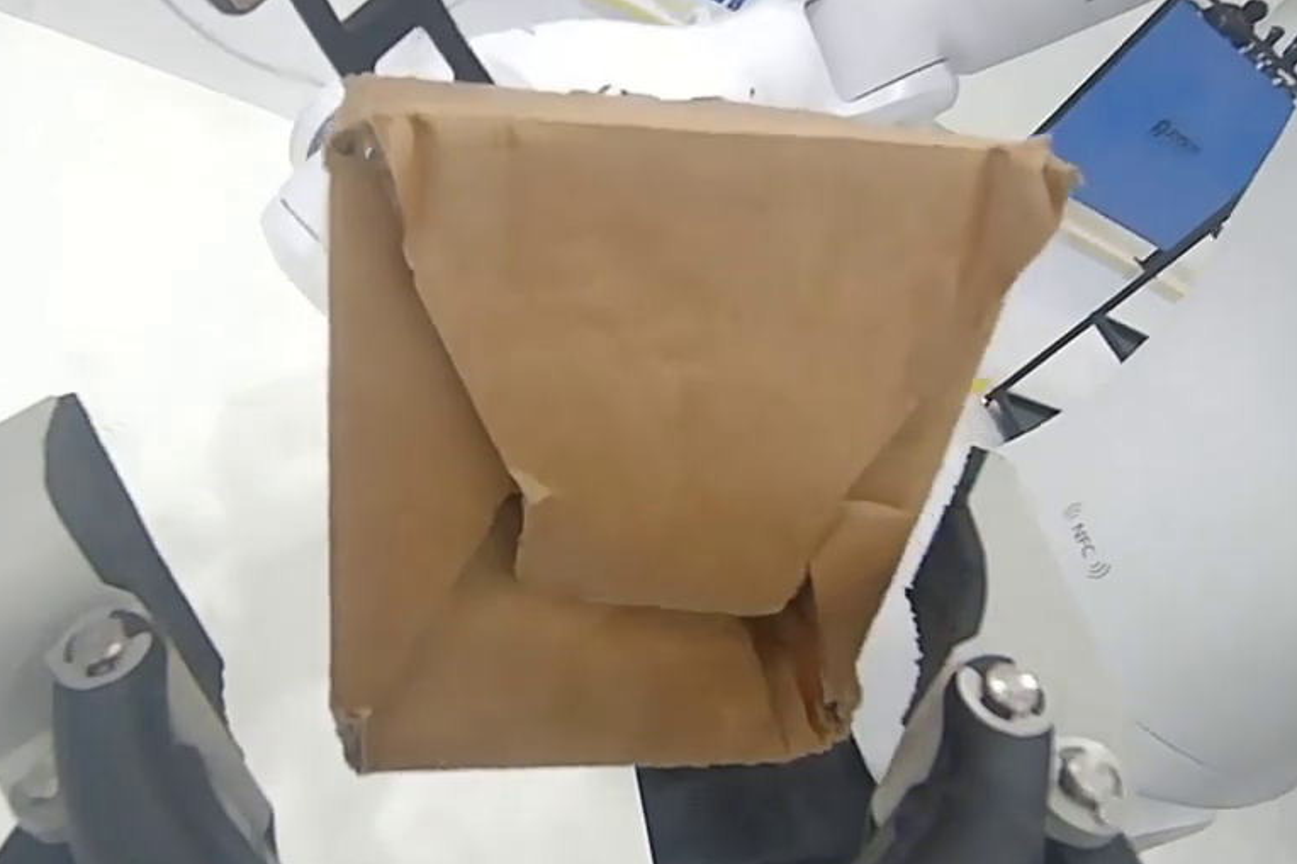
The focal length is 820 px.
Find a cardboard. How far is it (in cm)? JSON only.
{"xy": [647, 389], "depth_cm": 9.4}
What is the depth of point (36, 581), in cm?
8.0
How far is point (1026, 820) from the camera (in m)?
0.07
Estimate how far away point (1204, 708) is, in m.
0.36
